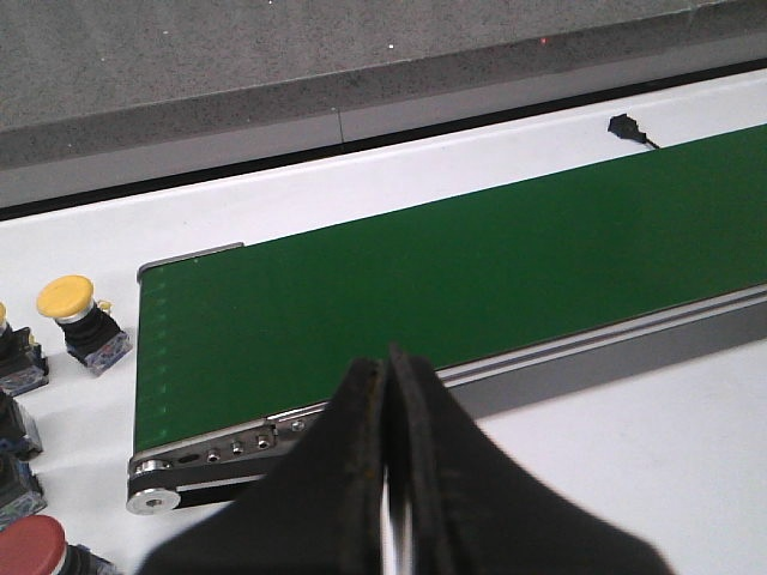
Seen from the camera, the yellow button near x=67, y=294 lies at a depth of 414 mm.
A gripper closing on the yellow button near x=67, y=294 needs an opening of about 37 mm.
